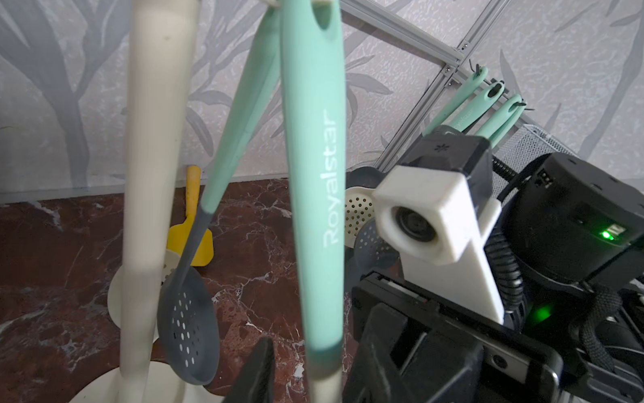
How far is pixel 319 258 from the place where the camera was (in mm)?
68

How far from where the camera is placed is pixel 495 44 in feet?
2.28

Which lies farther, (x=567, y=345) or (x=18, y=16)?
(x=18, y=16)

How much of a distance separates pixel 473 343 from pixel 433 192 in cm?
7.0

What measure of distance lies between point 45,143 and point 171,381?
35.5 cm

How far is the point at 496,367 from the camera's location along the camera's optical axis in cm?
12.3

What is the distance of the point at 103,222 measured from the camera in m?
0.42

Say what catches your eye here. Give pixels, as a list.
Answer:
- cream utensil rack (154, 143)
- dark grey skimmer (187, 324)

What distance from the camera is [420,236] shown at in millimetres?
112

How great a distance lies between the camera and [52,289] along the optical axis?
0.34 m

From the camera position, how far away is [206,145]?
1.764 feet

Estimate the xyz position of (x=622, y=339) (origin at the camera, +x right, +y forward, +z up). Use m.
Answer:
(0.195, 0.178, -0.084)

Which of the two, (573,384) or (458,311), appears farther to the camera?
(573,384)

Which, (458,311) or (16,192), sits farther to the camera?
(16,192)

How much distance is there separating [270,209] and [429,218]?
0.52 metres

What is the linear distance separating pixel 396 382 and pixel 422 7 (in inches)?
27.26

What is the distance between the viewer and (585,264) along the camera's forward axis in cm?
15.2

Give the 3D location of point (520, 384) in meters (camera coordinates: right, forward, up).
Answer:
(0.085, 0.119, -0.073)
